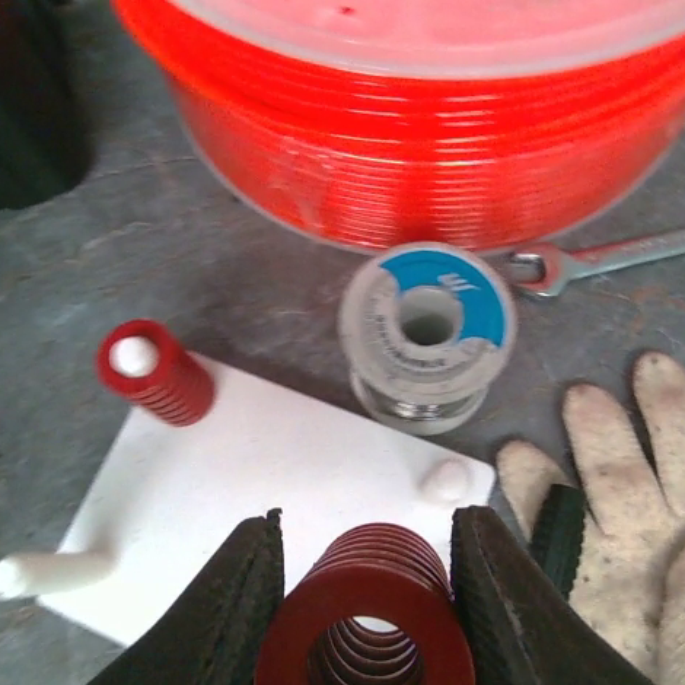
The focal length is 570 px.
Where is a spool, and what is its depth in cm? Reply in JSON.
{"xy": [427, 319], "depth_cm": 21.4}
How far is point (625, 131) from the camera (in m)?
0.23
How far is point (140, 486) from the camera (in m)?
0.24
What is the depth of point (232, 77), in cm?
20.9
